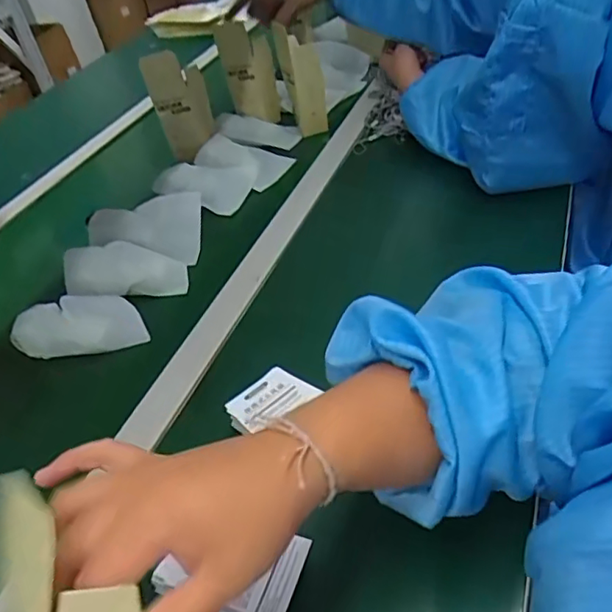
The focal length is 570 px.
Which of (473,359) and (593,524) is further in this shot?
(473,359)

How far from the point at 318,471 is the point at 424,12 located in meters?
0.779

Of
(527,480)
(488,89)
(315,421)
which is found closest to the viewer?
(315,421)

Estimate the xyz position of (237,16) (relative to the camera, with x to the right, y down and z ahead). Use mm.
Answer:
(-103, -435, 849)

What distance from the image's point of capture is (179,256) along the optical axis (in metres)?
0.668

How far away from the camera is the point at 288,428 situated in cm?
28.3

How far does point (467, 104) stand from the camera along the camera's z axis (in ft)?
2.017

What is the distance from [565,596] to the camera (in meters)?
0.252

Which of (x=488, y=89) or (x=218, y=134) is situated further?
(x=218, y=134)

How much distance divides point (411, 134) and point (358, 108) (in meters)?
0.213

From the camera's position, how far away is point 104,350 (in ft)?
1.879

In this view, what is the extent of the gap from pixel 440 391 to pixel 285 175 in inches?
23.23

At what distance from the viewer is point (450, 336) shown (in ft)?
1.077

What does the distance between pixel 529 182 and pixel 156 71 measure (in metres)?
0.521

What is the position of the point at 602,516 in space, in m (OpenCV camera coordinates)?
(0.129, 0.092, 0.246)

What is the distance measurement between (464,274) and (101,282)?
0.415m

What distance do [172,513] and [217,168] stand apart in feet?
2.066

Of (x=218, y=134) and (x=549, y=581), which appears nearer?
(x=549, y=581)

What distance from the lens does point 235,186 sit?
30.31 inches

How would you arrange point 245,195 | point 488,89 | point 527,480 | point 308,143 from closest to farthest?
point 527,480
point 488,89
point 245,195
point 308,143

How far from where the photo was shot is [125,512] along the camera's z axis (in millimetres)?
241

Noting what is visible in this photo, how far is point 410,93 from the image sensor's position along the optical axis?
2.476 feet

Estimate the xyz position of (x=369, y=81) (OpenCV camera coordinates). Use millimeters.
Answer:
(112, -397, 998)
